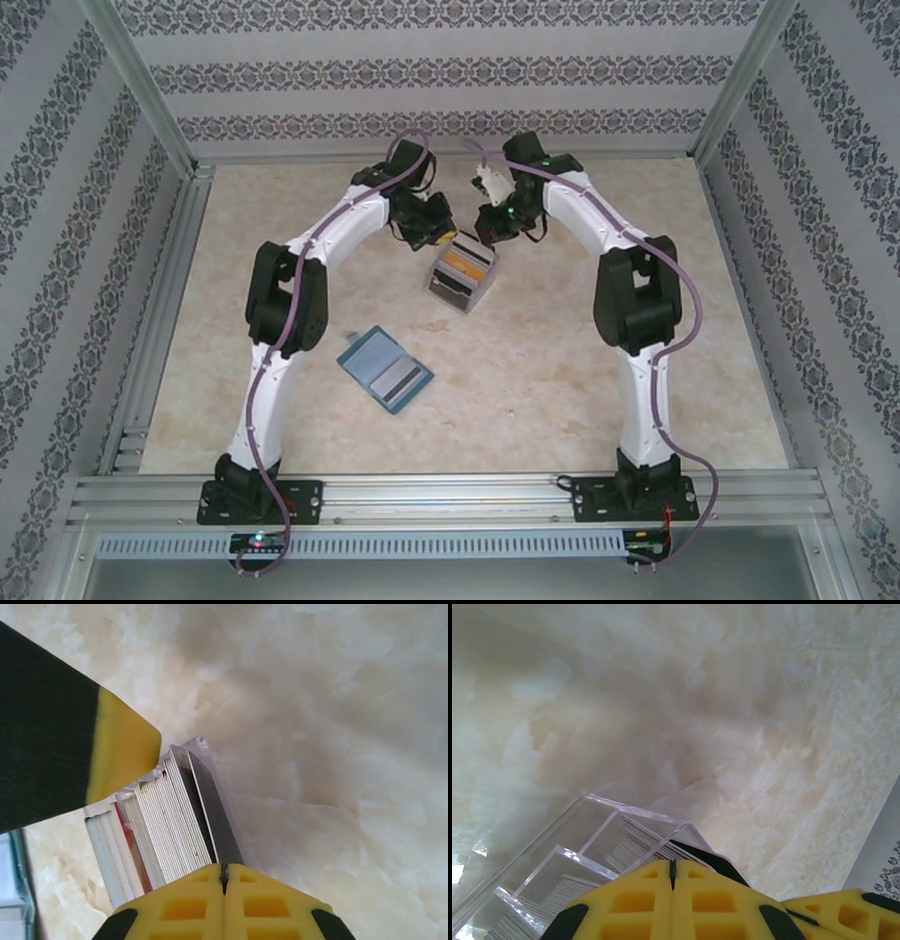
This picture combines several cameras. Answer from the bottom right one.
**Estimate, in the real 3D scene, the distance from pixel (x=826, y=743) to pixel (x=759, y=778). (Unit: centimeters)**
10.4 centimeters

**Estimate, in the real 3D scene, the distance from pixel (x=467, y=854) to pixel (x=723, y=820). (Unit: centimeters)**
17.1 centimeters

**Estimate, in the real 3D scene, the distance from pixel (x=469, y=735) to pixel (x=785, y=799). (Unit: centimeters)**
26.0 centimeters

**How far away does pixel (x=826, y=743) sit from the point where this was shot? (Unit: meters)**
That's 0.284 meters.

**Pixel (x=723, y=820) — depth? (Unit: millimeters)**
The depth is 227 millimeters.

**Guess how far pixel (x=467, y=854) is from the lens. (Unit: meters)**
Somewhere near 0.123 meters.

